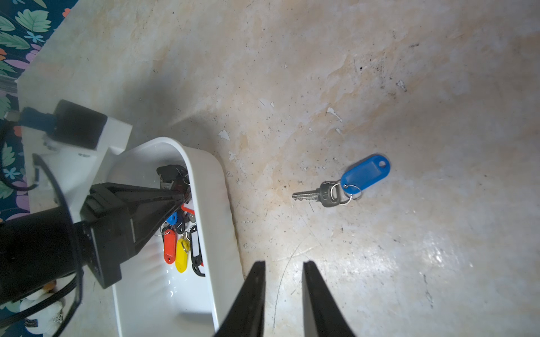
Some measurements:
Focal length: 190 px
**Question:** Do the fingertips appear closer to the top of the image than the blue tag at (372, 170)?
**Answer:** No.

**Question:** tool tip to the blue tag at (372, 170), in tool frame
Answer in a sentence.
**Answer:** Along the gripper's own axes, the blue tag at (372, 170) is offset from the fingertips by 0.091 m right, 0.003 m up and 0.098 m forward.

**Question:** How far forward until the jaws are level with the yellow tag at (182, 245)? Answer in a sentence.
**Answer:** Looking down the gripper's axis, the fingertips are behind the yellow tag at (182, 245) by 0.128 m.

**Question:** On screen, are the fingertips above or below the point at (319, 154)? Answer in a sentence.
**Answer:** The fingertips appear below the point at (319, 154) in the image.

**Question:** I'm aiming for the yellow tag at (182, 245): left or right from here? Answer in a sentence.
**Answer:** With respect to the fingers, the yellow tag at (182, 245) is located on the left.

